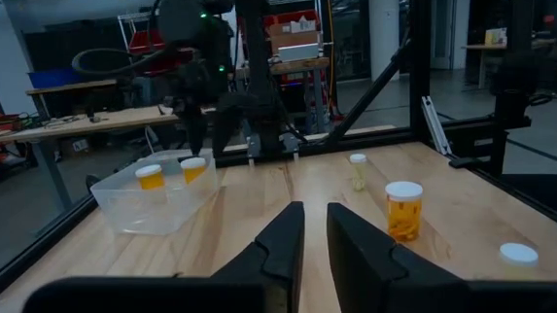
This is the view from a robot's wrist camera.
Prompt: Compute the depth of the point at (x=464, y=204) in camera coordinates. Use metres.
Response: 0.46 m

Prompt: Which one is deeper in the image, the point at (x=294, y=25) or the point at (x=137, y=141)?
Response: the point at (x=137, y=141)

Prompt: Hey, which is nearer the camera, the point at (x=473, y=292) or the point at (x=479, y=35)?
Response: the point at (x=473, y=292)

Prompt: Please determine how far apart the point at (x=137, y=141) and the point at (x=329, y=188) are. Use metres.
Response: 4.05 m

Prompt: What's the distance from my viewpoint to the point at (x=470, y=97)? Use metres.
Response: 4.02 m

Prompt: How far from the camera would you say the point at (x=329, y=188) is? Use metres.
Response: 0.58 m

